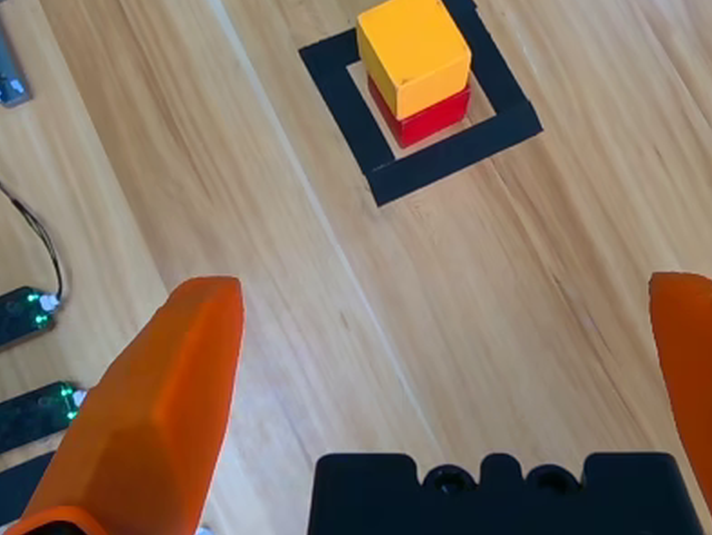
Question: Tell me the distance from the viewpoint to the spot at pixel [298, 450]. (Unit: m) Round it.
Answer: The depth is 0.36 m.

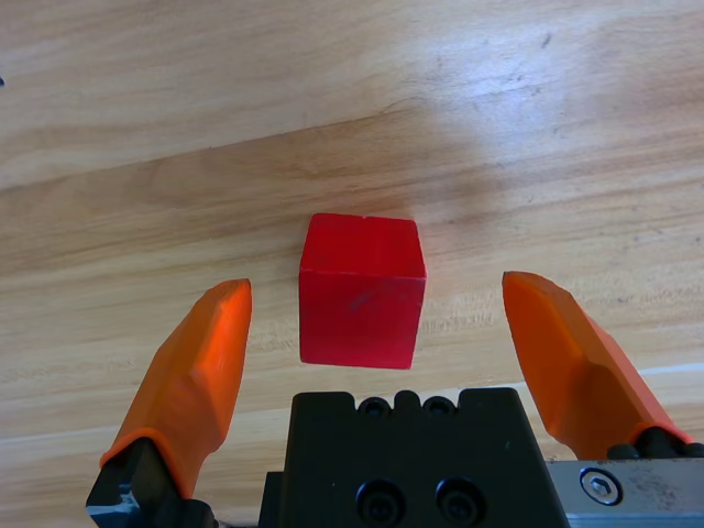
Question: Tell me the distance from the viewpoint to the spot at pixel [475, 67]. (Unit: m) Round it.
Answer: The depth is 0.14 m.

